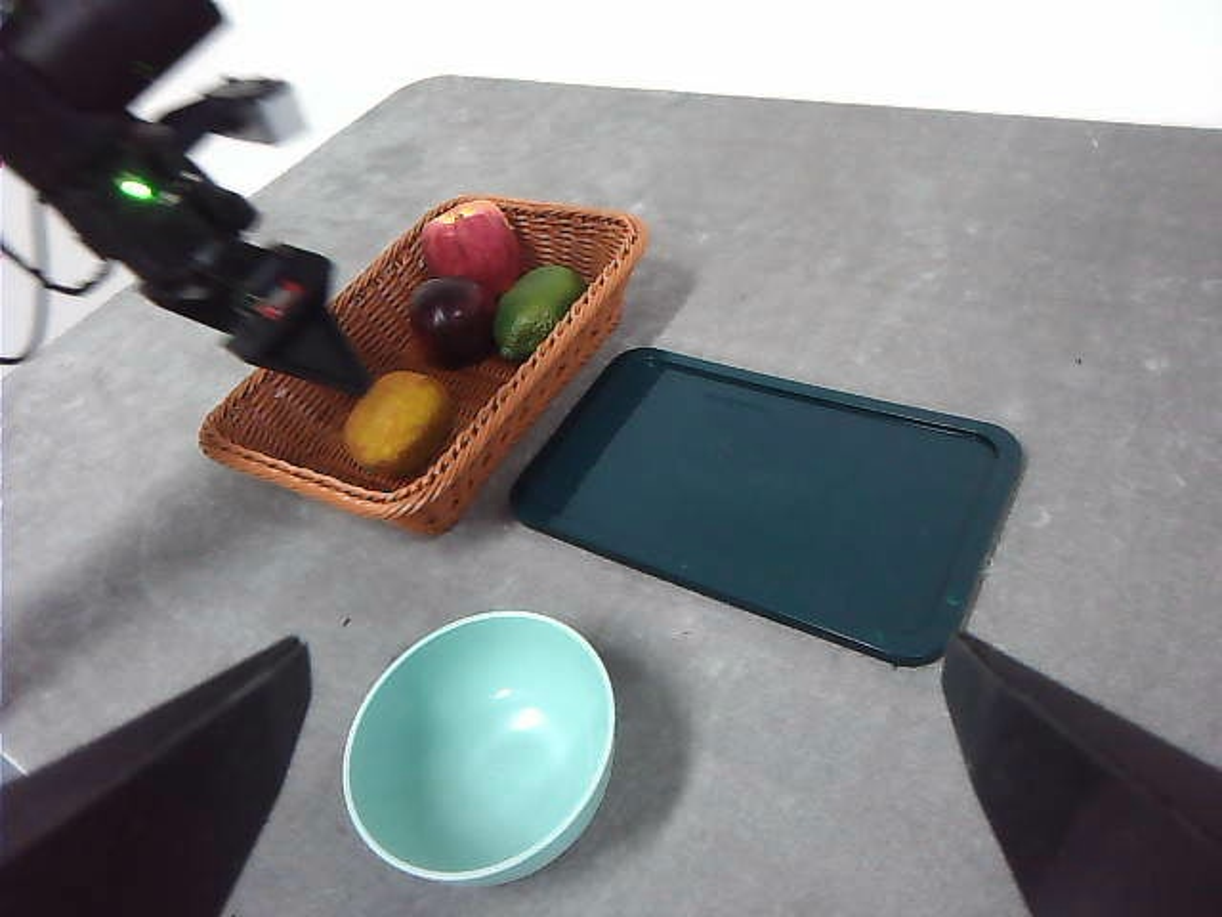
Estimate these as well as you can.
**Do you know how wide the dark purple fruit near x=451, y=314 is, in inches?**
Roughly 2.1 in.

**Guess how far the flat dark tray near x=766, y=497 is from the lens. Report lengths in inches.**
Roughly 19.2 in.

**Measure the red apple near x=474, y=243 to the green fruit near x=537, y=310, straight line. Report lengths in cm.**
Close to 8.4 cm.

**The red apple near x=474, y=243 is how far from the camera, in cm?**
60.9 cm from the camera.

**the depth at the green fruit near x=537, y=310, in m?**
It's about 0.567 m away.

